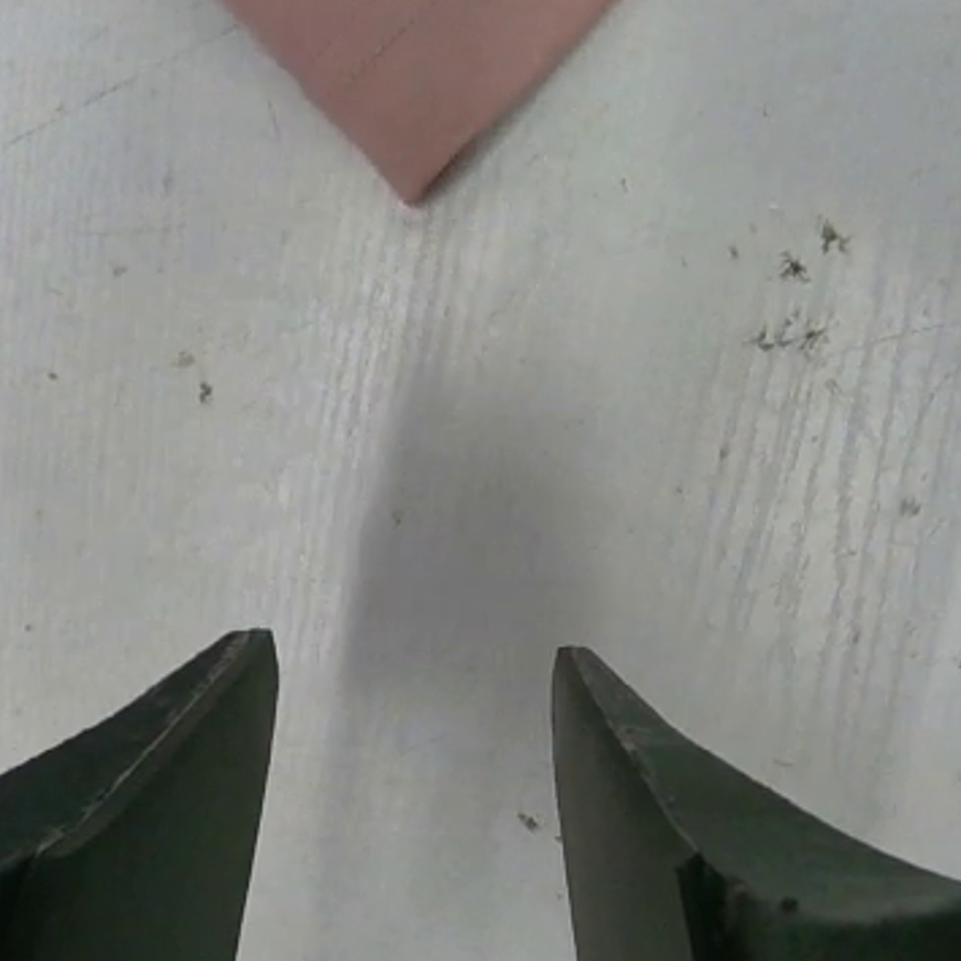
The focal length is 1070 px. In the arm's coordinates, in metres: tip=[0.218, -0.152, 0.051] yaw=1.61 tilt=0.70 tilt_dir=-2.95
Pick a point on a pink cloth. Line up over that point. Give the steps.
Pink cloth: at (415, 4)
Going straight down, the gripper lands at: (450, 596)
Gap right in the image ≈ -0.006 m
Gap up in the image ≈ 0.098 m
Image right, in the arm's axes = (cos(yaw), sin(yaw)) = (cos(1.61), sin(1.61)) = (-0.039, 0.999)
Image up, in the arm's axes = (-sin(yaw), cos(yaw)) = (-0.999, -0.039)
Move = gap right * image right + gap up * image up = -0.006 * (-0.039, 0.999) + 0.098 * (-0.999, -0.039) = (-0.098, -0.010) m
New position = tip + move = (0.218, -0.152) + (-0.098, -0.010) = (0.120, -0.162) m
Length of the move = sqrt((-0.098)^2 + (-0.010)^2) = 0.099 m
Already lined up (within 0.02 m)? 0.099 >= 0.02, so no
